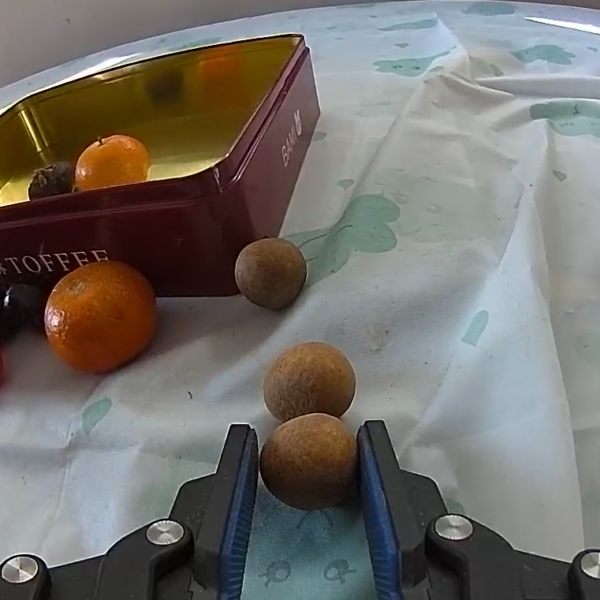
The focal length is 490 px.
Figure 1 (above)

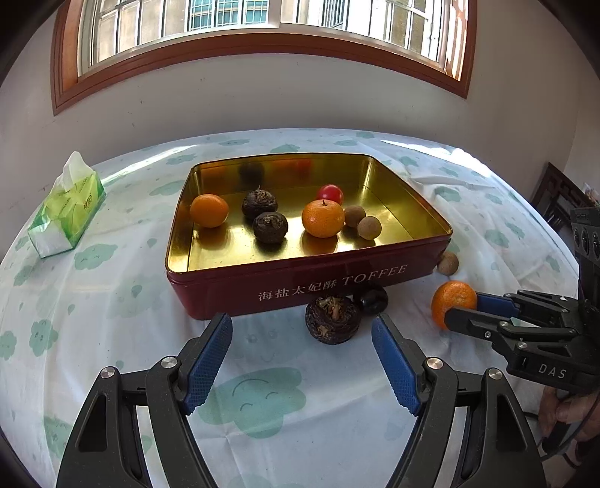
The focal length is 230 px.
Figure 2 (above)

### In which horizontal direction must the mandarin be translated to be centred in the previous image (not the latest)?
right

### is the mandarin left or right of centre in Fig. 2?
right

